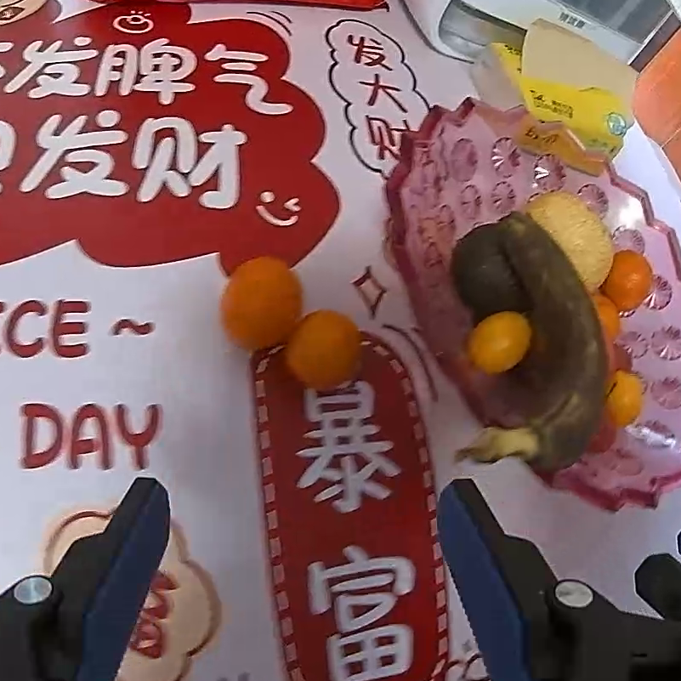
The nearer to the camera, of the pale yellow fruit at (x=557, y=212) and the smooth yellow-orange fruit at (x=259, y=304), is the smooth yellow-orange fruit.
The span of the smooth yellow-orange fruit at (x=259, y=304) from edge to edge is 3.9 cm.
The real-world distance between the pink bowl at (x=468, y=170) and the pale yellow fruit at (x=557, y=212) is approximately 6.6 cm.
